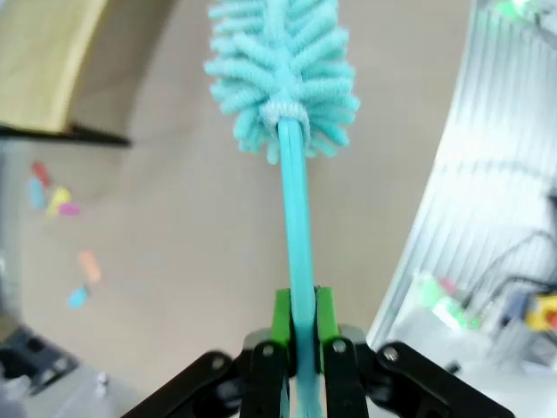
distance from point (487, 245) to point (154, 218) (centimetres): 59
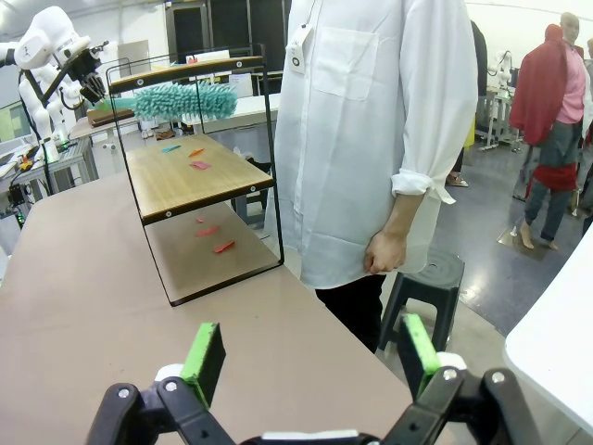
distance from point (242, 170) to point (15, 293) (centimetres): 56
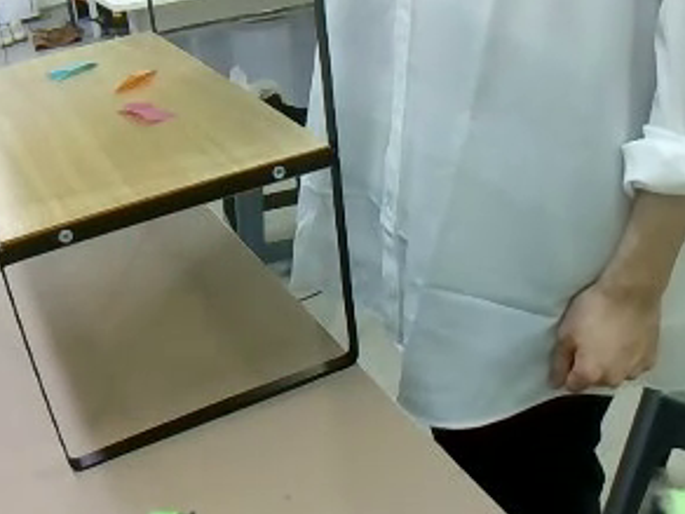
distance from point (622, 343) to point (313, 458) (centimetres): 30
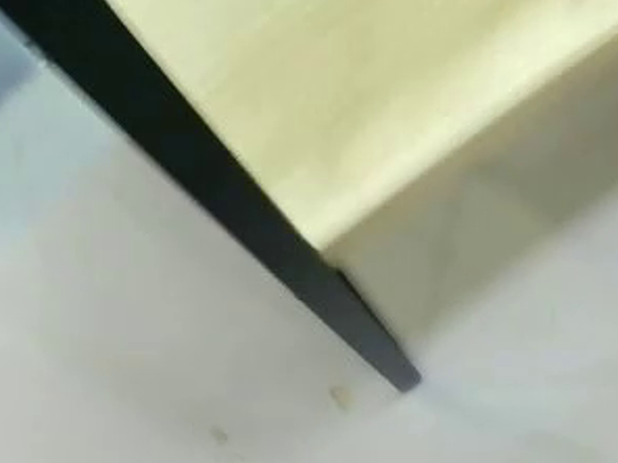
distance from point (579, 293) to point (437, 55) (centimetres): 17
